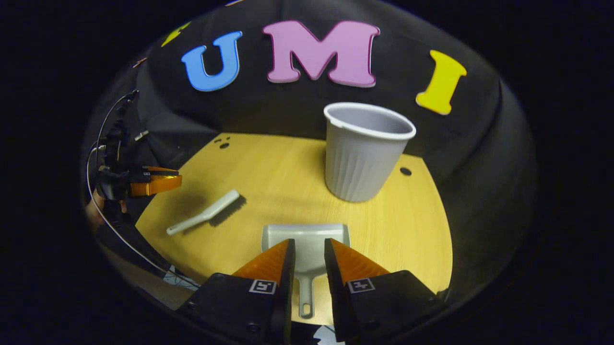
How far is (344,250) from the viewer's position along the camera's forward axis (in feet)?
0.387

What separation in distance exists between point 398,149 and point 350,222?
0.231 metres

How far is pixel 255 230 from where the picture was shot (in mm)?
346

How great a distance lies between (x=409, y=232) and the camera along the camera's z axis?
0.323 meters

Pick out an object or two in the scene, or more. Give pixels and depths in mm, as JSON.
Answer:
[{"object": "dustpan", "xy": [305, 245], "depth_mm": 303}, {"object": "bin", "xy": [365, 151], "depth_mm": 272}]

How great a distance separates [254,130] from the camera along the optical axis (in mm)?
683

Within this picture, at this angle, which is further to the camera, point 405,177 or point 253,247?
point 405,177

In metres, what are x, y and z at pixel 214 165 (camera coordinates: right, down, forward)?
(-0.369, -0.050, 0.523)

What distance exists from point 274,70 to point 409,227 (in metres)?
0.694

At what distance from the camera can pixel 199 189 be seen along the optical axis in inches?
16.67

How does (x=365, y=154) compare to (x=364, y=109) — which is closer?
(x=365, y=154)

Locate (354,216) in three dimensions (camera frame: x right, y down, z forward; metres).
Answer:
(0.123, 0.121, 0.378)

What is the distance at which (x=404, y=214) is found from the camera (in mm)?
371

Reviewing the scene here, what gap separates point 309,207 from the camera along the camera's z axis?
0.405 metres

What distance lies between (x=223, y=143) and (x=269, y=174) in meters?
0.378

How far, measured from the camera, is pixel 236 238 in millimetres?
320

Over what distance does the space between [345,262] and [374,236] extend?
0.933 ft

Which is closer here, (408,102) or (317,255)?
(317,255)
